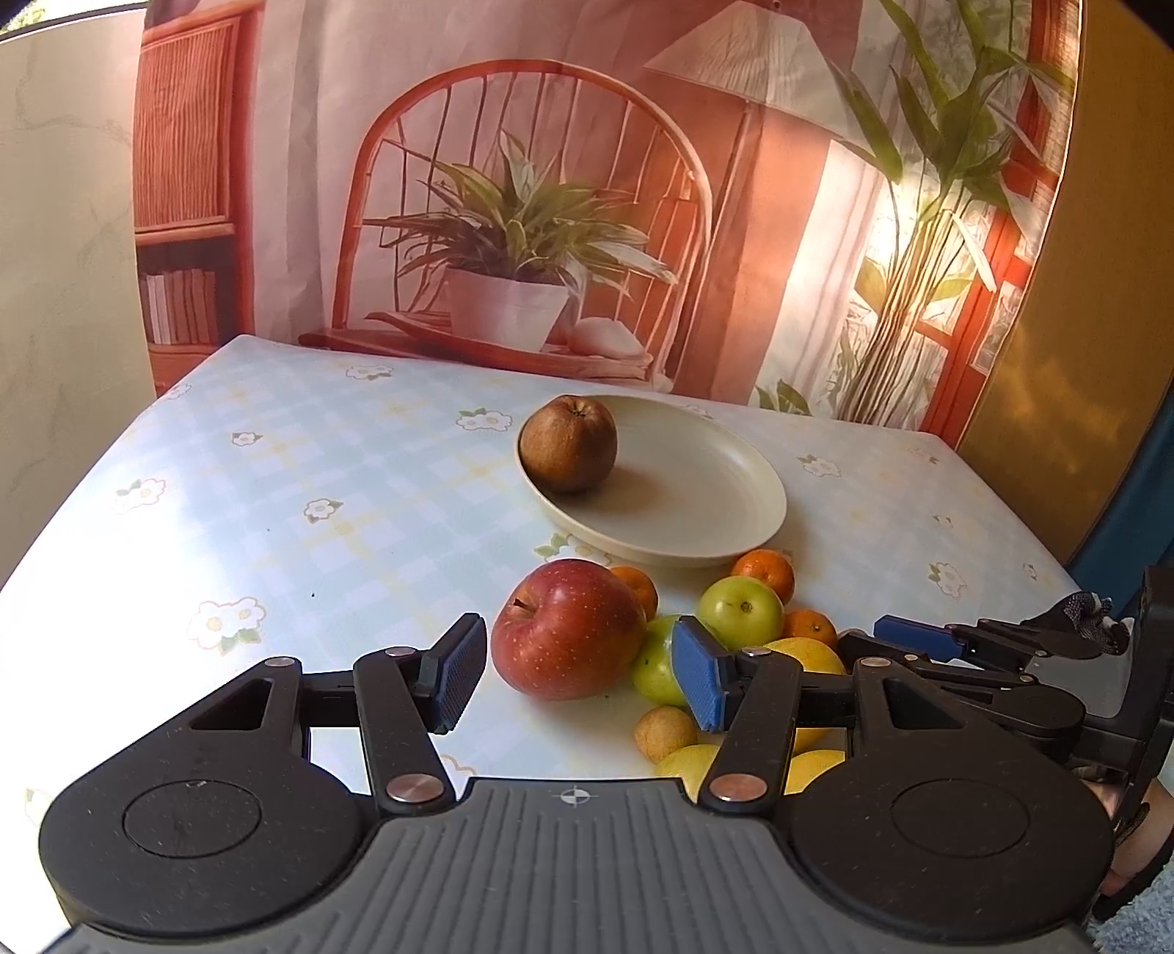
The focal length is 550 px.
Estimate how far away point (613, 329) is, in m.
0.61
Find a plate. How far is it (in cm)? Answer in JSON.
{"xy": [690, 494], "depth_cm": 39.4}
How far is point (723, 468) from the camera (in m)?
0.43
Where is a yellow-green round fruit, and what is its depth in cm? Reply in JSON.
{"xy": [687, 763], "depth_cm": 19.9}
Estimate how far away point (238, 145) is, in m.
0.44
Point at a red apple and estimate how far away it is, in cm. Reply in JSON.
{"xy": [569, 630], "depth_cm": 21.5}
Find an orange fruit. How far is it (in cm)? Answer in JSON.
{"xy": [772, 568], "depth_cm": 29.9}
